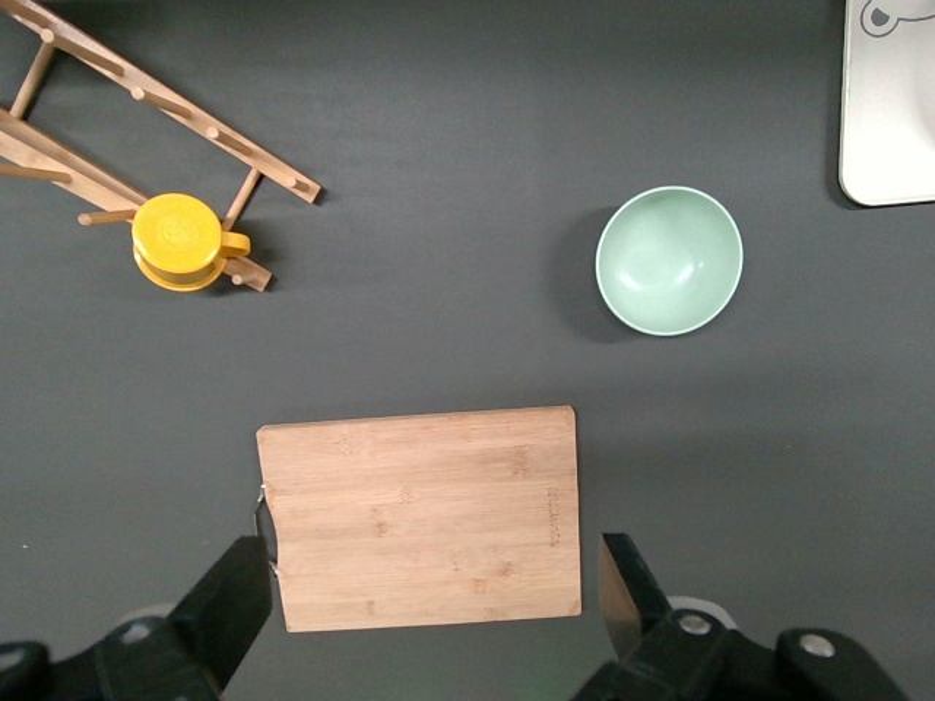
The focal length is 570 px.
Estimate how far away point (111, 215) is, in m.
0.463
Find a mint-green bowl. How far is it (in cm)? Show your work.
Location: (669, 262)
Endpoints: (669, 187), (669, 336)
Apparent size = 336 - 187 = 149 px
Physical size ~ 13.7 cm
Depth = focal length * physical size / apparent size = 570 * 13.7 / 149 = 52.4 cm
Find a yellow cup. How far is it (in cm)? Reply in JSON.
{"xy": [178, 241], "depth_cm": 45.9}
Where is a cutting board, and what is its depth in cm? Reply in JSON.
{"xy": [421, 519], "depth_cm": 60.4}
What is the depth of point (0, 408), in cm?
59.3
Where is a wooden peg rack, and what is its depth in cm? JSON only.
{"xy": [162, 104], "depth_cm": 46.8}
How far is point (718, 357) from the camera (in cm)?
58.6
